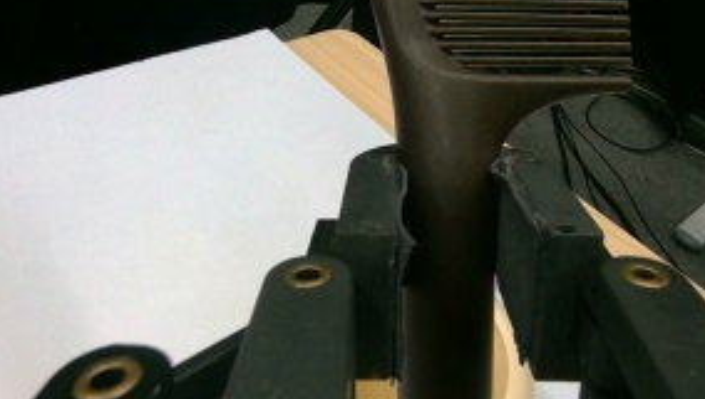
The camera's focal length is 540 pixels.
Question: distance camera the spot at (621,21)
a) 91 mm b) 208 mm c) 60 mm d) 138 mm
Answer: a

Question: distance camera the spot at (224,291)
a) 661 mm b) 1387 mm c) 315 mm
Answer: c

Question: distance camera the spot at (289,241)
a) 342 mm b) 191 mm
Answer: a

